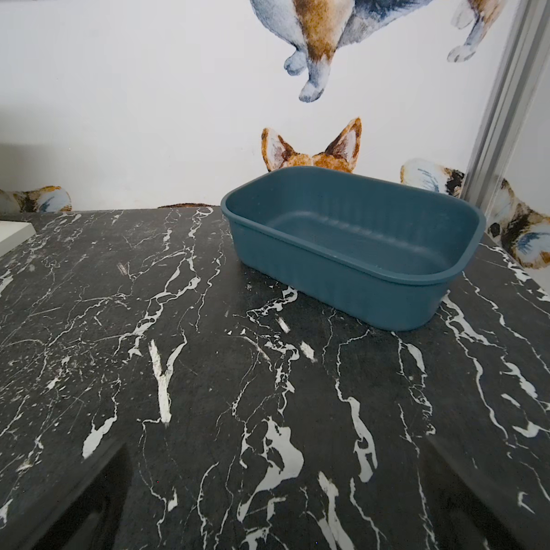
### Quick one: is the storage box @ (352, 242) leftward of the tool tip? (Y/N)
N

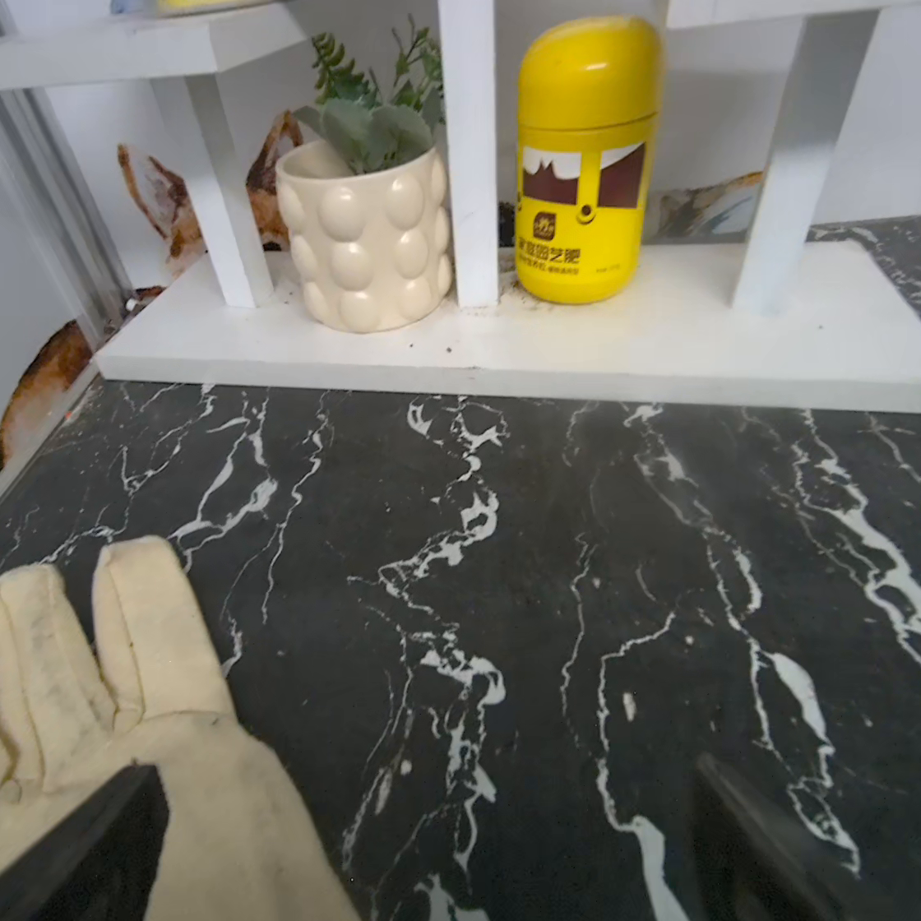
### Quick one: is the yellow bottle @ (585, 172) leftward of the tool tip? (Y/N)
N

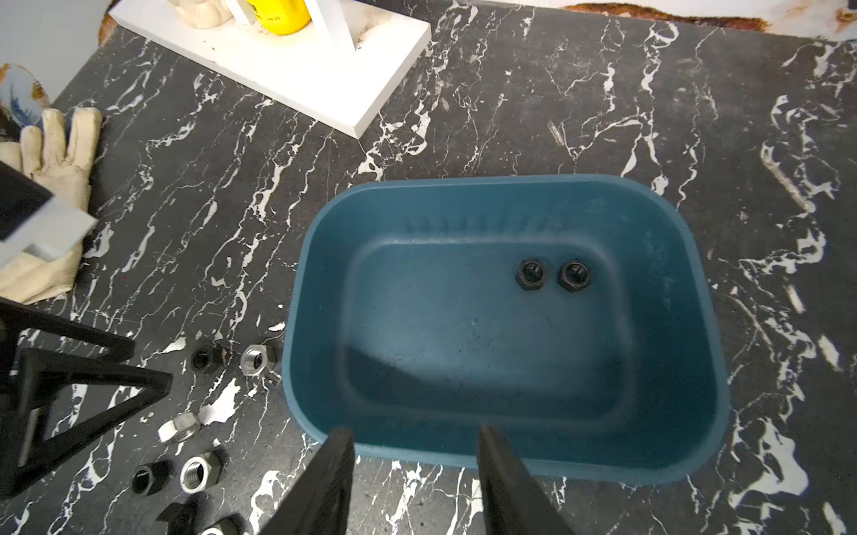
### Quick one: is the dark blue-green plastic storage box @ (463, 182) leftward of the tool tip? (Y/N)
N

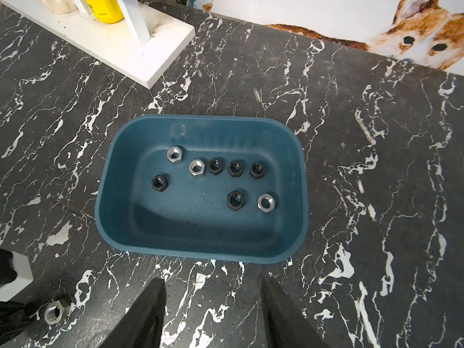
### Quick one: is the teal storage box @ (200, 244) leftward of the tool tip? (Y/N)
Y

